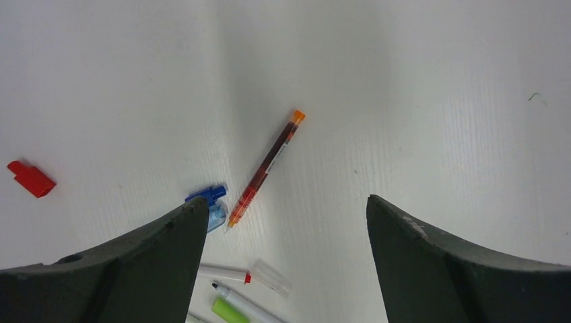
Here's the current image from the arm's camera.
what is distance of the spot at pixel (233,151) to the camera -> ~247 mm.
How far would I have to move to get from the spot at pixel (357,291) to the spot at pixel (477,123) in a straight line? -> ~186 mm.
Quick sanity check: the spot at pixel (477,123) more than 100 mm out from the camera? Reply YES or NO. -> YES.
please estimate depth for the spot at pixel (357,291) -> ~274 mm.
Find the distance between the spot at pixel (291,213) and the camera. -> ~258 mm.
depth from camera for the spot at pixel (170,82) -> ~235 mm.
How much distance lies between the spot at pixel (291,153) and the spot at pixel (170,82), point to point? -> ~115 mm.
Give me the depth of the spot at pixel (291,153). -> ~249 mm.
